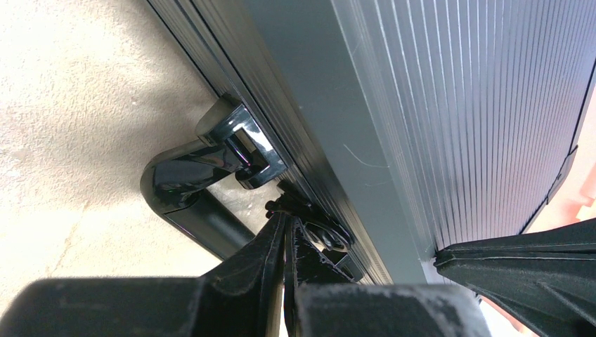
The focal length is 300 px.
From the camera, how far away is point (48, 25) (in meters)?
0.105

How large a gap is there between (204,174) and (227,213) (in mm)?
38

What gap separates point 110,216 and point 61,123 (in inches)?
1.86

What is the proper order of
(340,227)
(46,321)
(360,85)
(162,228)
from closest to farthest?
(46,321)
(360,85)
(340,227)
(162,228)

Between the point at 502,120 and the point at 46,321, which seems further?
the point at 502,120

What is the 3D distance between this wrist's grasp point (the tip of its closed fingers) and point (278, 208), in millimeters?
10

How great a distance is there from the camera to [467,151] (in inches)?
4.86

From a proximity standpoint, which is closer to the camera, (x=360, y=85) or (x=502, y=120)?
(x=360, y=85)

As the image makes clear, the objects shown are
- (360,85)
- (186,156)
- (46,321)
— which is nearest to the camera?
(46,321)

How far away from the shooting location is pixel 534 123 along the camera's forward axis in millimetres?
164

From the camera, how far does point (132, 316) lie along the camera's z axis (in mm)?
30

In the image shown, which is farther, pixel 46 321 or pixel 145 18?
pixel 145 18

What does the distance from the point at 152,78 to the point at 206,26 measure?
0.066m

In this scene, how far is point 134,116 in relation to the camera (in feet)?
0.434

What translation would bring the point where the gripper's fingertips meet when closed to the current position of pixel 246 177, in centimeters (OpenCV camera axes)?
(-1.6, -2.1, -2.3)

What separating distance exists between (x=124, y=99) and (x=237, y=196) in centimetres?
8.1

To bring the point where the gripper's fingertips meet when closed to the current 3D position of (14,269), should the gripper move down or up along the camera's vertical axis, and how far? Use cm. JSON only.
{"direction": "down", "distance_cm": 1.8}

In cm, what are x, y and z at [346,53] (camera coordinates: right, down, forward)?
(0.9, -2.4, 6.4)

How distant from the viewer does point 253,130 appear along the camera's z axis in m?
0.113

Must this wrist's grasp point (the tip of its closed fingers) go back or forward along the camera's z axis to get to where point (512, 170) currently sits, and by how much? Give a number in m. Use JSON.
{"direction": "forward", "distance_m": 0.025}

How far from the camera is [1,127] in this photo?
10.7cm

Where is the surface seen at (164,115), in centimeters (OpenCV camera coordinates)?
(-6.3, -2.5, 14.0)

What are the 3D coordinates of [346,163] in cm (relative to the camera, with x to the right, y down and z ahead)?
(1.2, -0.2, 8.5)

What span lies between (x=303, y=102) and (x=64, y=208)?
4.82 inches

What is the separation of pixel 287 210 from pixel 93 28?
0.110 meters

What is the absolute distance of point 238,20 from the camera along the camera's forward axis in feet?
0.202

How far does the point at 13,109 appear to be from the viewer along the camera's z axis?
0.108 m
